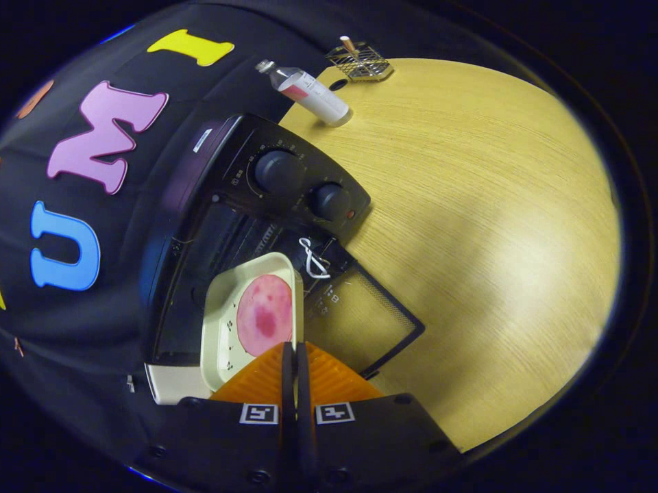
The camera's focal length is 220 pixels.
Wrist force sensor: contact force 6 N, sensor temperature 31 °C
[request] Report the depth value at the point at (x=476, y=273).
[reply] 7.1 inches.
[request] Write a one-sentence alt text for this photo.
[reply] A gripper with orange fingers is beside a pale tray holding a round pink item, near a black oven and a wooden table.
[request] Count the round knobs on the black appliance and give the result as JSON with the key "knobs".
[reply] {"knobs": 2}
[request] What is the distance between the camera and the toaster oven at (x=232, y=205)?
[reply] 5.9 inches.
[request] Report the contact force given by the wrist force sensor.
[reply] The wrist force sensor reads a contact force of 6 N.
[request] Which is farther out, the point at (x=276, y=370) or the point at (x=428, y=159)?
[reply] The point at (x=428, y=159).
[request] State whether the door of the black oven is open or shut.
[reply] It is open.
